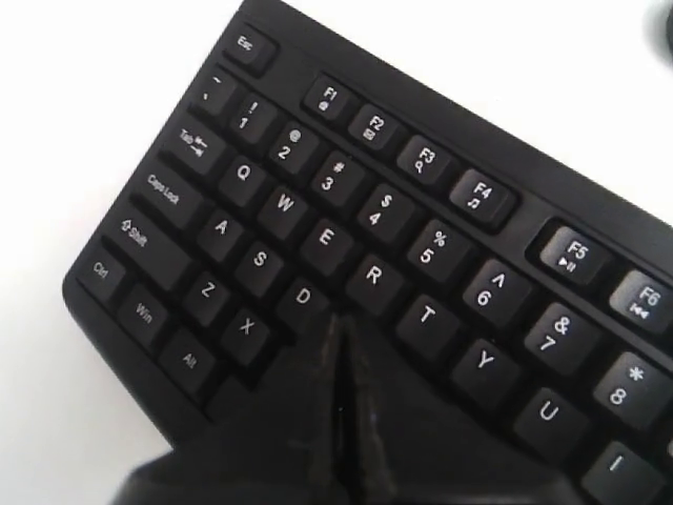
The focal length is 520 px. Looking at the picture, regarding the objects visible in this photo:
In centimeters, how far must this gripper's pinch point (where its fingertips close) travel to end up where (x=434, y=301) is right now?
4.0

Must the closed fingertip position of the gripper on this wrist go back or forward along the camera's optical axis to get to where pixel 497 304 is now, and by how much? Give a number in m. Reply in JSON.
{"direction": "forward", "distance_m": 0.021}

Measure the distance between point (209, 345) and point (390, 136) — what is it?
89 millimetres

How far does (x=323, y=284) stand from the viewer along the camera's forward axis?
0.526 feet

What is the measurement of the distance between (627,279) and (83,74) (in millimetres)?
223

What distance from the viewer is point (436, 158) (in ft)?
0.50

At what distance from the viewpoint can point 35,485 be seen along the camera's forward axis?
202mm

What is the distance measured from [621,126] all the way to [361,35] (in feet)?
0.30

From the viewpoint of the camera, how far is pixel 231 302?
170 mm

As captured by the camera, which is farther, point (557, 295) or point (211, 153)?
point (211, 153)

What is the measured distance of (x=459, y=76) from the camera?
6.96 inches

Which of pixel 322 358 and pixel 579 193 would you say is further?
pixel 579 193

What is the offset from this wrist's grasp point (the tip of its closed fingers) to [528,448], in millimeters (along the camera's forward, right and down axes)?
(13, 47, 22)

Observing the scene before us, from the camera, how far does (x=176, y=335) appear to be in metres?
0.18

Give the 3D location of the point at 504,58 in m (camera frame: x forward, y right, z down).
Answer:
(0.173, 0.056, -0.057)

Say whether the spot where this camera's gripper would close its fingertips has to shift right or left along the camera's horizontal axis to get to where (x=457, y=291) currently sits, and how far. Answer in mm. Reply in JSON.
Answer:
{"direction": "right", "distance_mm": 33}

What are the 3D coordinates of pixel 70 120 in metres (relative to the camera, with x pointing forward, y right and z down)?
(0.227, -0.115, -0.048)

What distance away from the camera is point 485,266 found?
0.14 meters

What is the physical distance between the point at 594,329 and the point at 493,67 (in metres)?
0.09

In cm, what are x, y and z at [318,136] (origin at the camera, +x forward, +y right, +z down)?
(16.9, -0.6, -3.1)

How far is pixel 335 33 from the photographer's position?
17.5cm

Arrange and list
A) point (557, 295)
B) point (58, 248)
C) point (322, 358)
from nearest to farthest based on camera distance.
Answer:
point (322, 358)
point (557, 295)
point (58, 248)

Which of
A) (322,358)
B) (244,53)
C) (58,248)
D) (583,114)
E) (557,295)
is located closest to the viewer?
(322,358)

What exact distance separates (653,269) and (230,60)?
0.15 metres

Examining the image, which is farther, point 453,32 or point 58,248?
point 58,248

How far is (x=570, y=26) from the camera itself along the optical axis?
0.17 metres

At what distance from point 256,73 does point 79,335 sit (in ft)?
0.41
